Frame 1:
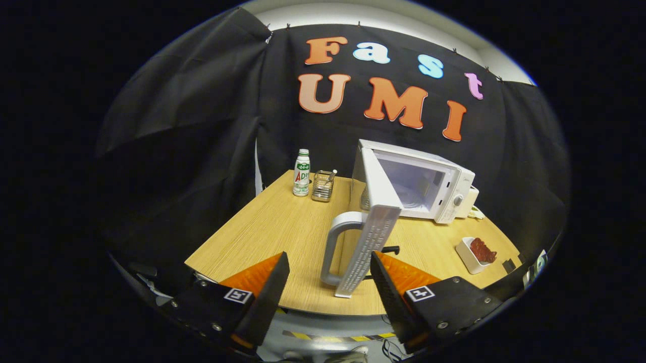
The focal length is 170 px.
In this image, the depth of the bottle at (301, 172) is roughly 21.0 inches.
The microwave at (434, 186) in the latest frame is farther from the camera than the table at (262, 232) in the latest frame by 3.1 inches.
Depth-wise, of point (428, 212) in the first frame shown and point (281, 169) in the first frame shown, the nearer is point (428, 212) in the first frame shown.
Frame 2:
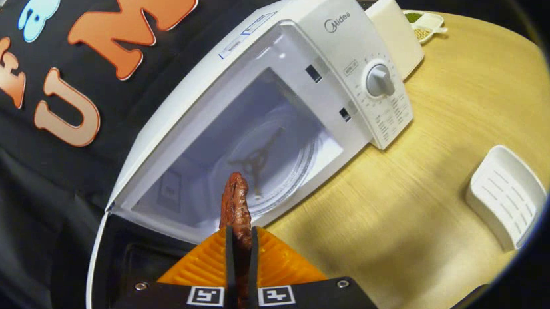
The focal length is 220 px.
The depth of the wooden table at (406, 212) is 9.1 inches.
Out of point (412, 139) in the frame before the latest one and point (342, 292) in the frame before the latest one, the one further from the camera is point (412, 139) in the frame before the latest one.
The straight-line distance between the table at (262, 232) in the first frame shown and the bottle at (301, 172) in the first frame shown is 9.8 inches.
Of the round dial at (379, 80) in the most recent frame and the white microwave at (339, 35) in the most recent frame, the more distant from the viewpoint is the round dial.
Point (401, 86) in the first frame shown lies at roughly 25.8 inches from the camera.
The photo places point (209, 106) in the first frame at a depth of 19.4 inches.
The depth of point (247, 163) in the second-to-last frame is 33.7 inches.
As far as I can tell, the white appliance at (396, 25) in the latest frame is 9.3 inches from the camera.
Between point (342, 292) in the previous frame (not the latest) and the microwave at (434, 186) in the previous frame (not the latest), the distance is 18.6 inches.
